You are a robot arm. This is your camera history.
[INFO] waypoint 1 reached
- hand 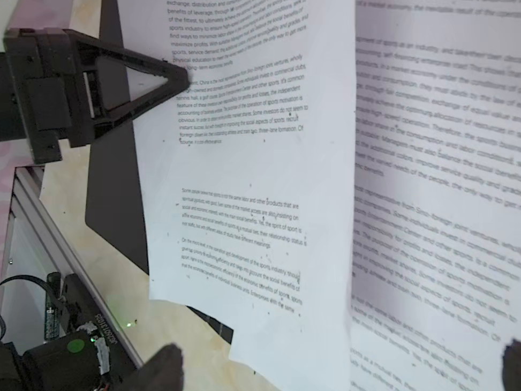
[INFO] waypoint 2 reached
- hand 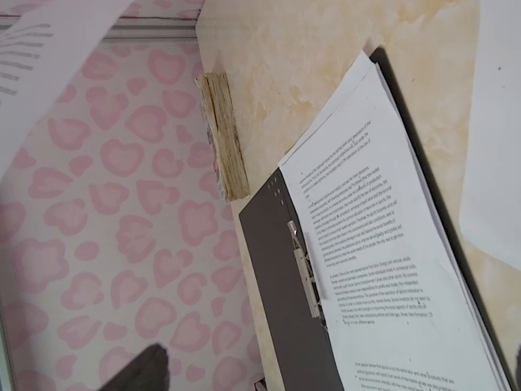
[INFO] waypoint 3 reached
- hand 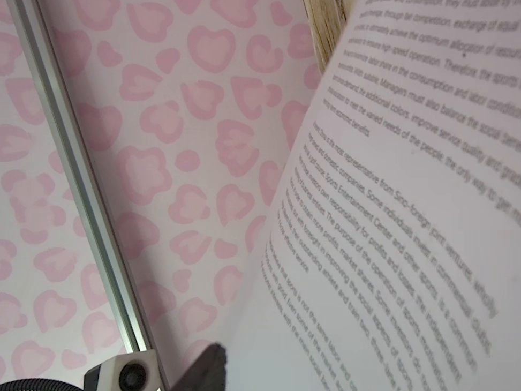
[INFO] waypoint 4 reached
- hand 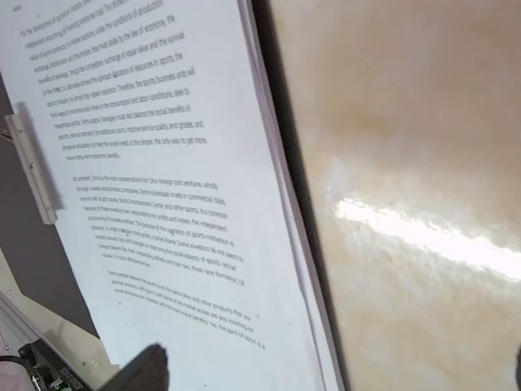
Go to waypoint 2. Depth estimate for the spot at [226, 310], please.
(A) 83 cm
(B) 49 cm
(A)
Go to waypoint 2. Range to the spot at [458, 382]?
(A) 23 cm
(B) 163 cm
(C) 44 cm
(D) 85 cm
(A)
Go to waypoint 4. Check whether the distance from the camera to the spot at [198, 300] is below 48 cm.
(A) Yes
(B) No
(A)
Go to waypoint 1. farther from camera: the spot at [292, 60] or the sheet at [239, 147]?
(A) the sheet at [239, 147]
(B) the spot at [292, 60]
(A)
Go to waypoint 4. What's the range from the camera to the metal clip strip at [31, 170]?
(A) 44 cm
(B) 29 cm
(B)
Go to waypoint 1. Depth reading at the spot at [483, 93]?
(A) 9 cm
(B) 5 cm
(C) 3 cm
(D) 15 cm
(D)
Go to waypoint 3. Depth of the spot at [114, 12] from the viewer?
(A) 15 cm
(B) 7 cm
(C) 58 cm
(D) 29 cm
(C)
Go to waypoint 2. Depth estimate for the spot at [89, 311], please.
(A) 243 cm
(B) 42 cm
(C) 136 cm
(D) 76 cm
(D)
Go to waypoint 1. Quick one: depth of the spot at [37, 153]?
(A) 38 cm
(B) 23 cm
(B)
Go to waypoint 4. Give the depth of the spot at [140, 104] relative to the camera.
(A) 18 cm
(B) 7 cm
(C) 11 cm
(A)
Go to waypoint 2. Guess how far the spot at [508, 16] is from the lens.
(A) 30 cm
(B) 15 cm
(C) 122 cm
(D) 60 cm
(B)
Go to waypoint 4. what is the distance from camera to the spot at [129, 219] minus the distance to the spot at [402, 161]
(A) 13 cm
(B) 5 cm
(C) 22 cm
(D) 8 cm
(A)
